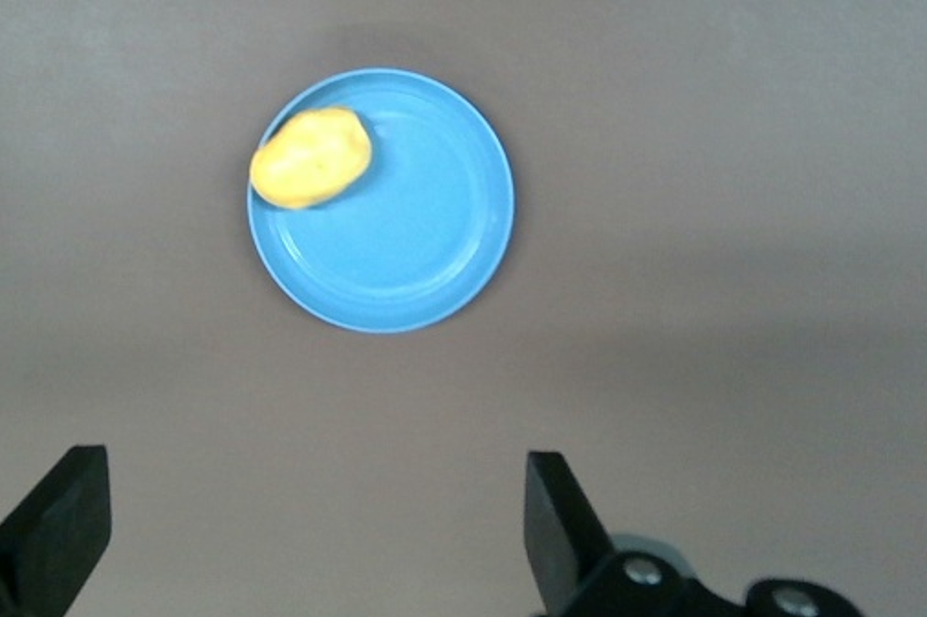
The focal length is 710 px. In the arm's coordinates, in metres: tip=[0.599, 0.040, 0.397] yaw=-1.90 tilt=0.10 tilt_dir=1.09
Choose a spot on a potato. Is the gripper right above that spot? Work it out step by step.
Potato: at (308, 158)
Going straight down, the gripper lands at: (399, 233)
Offset right in the image ≈ -0.062 m
Offset up in the image ≈ 0.060 m
Image right, in the arm's axes = (cos(yaw), sin(yaw)) = (cos(-1.90), sin(-1.90)) = (-0.323, -0.946)
Image up, in the arm's axes = (-sin(yaw), cos(yaw)) = (0.946, -0.323)
Move = offset right × image right + offset up × image up = -0.062 × (-0.323, -0.946) + 0.060 × (0.946, -0.323) = (0.077, 0.039) m
New position = tip + move = (0.599, 0.040) + (0.077, 0.039) = (0.676, 0.079) m
Distance to move = √(0.077² + 0.039²) = 0.086 m
Lined up (within 0.02 m)? 0.086 ≥ 0.02, so no
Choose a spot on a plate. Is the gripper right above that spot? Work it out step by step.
Plate: at (424, 240)
Going straight down, the gripper lands at: (399, 233)
Offset right in the image ≈ 0.019 m
Offset up in the image ≈ -0.005 m
Image right, in the arm's axes = (cos(yaw), sin(yaw)) = (cos(-1.90), sin(-1.90)) = (-0.323, -0.946)
Image up, in the arm's axes = (-sin(yaw), cos(yaw)) = (0.946, -0.323)
Move = offset right × image right + offset up × image up = 0.019 × (-0.323, -0.946) + (-0.005) × (0.946, -0.323) = (-0.011, -0.016) m
New position = tip + move = (0.599, 0.040) + (-0.011, -0.016) = (0.588, 0.024) m
Distance to move = √((-0.011)² + (-0.016)²) = 0.019 m
Lined up (within 0.02 m)? 0.019 < 0.02, so yes
